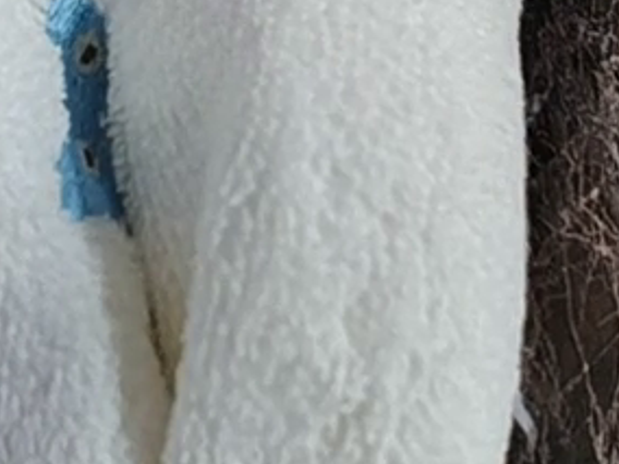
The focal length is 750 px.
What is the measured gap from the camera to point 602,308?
16.2 cm

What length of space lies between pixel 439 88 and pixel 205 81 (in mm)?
23

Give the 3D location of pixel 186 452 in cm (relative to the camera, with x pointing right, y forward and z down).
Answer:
(-1.1, 6.7, 2.0)

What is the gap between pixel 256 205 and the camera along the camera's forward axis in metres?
0.07

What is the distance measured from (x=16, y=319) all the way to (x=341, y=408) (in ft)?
0.11

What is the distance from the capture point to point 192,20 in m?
0.07

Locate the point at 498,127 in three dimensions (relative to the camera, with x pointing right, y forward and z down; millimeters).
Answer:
(19, 72, -10)

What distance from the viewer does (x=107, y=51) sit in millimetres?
85

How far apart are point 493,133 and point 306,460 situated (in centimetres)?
3.6

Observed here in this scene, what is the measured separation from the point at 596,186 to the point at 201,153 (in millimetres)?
124

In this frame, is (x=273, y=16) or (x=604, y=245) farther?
(x=604, y=245)

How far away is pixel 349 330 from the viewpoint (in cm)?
6.7

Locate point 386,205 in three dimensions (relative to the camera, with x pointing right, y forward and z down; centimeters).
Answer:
(0.7, 6.8, -0.2)

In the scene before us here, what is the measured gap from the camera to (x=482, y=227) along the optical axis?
0.07m

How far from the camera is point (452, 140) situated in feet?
0.23

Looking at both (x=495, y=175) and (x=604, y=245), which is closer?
(x=495, y=175)

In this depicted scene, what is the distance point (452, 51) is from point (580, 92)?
0.376ft

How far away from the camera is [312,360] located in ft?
0.22

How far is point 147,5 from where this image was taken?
0.264 feet

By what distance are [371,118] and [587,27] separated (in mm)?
135
